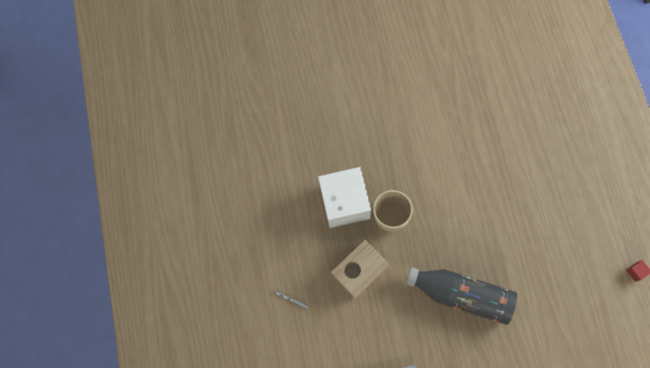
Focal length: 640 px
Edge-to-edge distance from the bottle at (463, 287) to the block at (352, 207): 11.3 cm
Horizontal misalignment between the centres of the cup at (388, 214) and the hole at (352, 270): 12.1 cm
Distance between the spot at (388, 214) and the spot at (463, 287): 18.6 cm
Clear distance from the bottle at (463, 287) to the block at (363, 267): 3.8 cm
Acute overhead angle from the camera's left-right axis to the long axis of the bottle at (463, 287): 18°
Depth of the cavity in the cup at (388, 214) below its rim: 6.2 cm
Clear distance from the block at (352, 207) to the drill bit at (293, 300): 13.9 cm
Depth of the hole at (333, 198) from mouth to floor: 0.3 cm
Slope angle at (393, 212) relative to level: 0°
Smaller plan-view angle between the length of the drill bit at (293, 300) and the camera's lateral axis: 26°
